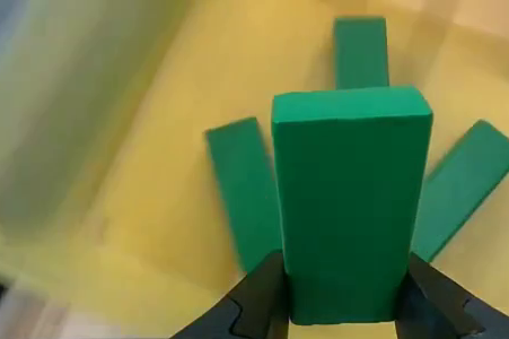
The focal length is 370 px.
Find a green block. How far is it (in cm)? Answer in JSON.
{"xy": [350, 133], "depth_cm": 6.8}
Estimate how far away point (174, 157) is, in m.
0.173
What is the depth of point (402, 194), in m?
0.074
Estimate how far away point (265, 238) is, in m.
0.146
